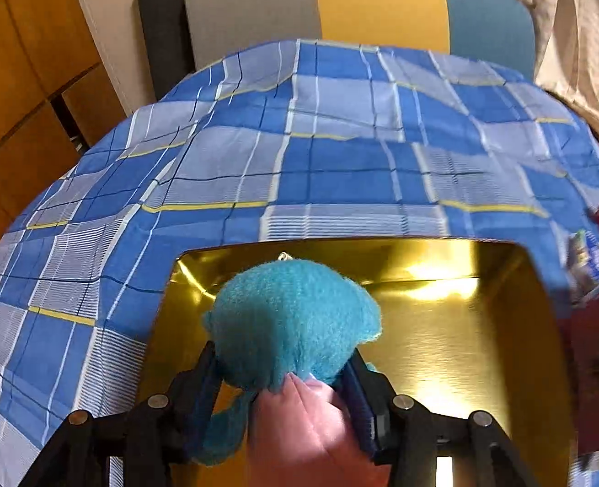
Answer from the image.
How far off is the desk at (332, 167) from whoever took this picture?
Approximately 318 millimetres.
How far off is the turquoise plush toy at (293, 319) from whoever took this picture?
Approximately 102 millimetres.
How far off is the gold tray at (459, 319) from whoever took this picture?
Approximately 194 millimetres.
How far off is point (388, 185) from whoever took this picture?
Approximately 292 millimetres.
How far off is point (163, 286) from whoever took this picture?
Approximately 242 millimetres.
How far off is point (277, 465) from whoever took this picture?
Approximately 70 millimetres.
